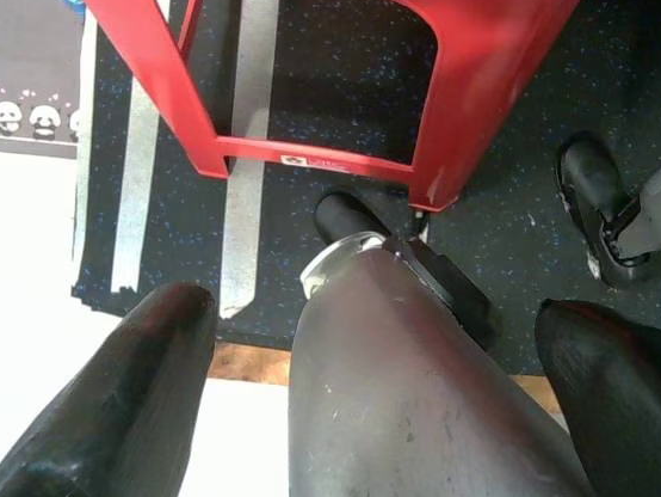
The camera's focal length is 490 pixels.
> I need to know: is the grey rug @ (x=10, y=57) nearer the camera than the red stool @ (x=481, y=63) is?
no
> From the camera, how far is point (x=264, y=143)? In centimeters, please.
It's 47.3 centimeters away.
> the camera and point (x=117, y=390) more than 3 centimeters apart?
yes
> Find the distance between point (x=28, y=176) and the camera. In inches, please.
I'd say 30.3 inches.
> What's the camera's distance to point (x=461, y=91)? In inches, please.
It's roughly 12.0 inches from the lens.
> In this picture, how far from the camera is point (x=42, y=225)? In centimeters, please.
Depth: 77.6 centimeters.
